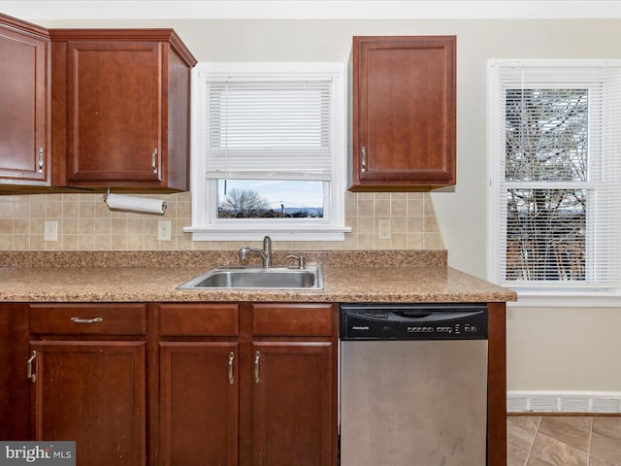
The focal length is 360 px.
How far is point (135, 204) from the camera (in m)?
2.021
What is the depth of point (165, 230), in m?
2.205
